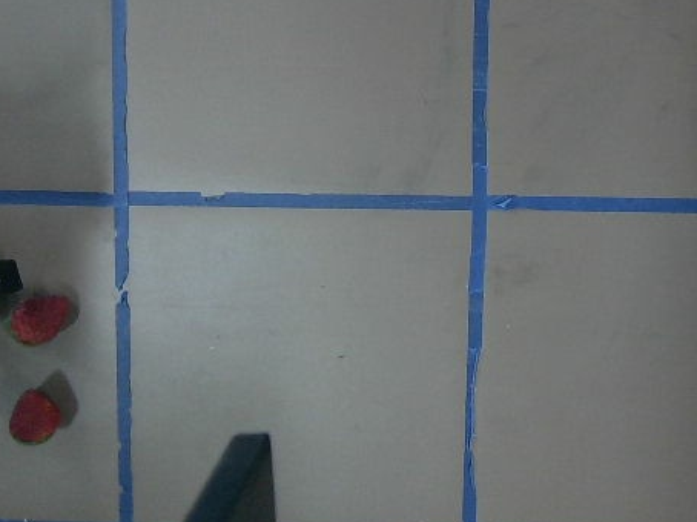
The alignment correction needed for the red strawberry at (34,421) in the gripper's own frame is 276 mm left and 126 mm down.
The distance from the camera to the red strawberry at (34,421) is 468 mm.
